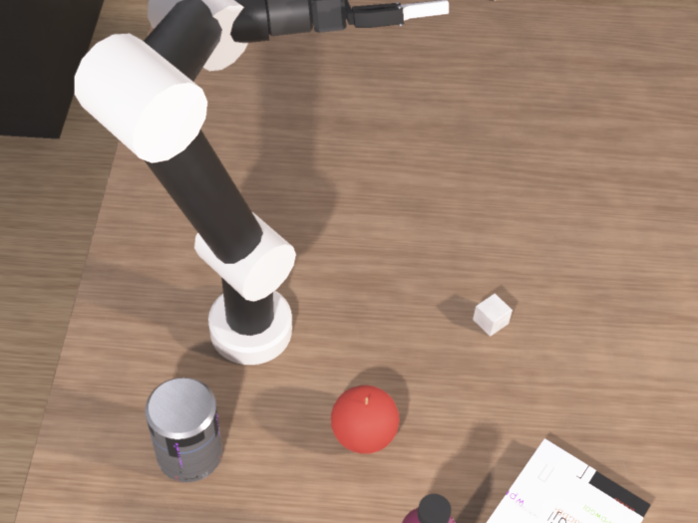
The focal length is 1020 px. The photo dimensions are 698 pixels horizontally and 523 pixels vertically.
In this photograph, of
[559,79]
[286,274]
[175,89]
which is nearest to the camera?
[175,89]

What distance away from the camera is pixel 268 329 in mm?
1219

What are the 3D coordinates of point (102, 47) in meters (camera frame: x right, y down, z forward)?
(-0.204, -0.177, 0.842)

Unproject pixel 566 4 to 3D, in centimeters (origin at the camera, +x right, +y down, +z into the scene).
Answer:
(35.5, -41.9, 167.1)

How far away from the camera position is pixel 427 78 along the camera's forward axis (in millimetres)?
1552

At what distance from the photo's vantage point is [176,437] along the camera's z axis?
3.433 feet

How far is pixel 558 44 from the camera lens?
5.280ft

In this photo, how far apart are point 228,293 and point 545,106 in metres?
0.62

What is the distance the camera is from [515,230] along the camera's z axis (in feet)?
4.50

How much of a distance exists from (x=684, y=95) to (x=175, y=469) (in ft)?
3.12

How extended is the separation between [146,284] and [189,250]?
7.6 centimetres

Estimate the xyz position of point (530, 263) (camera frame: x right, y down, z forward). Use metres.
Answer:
(0.238, 0.003, 1.338)

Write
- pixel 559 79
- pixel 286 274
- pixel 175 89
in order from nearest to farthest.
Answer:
1. pixel 175 89
2. pixel 286 274
3. pixel 559 79

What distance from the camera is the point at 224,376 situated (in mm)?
1217

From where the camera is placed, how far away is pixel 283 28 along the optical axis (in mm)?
1071

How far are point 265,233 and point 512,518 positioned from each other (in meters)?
0.40

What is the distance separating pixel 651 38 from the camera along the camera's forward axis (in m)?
1.62

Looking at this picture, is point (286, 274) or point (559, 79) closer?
point (286, 274)

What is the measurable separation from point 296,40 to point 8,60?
3.107 ft

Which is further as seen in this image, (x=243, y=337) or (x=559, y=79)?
(x=559, y=79)

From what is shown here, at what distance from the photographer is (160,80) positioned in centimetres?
81.9

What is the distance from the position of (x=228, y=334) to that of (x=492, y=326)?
0.32 m
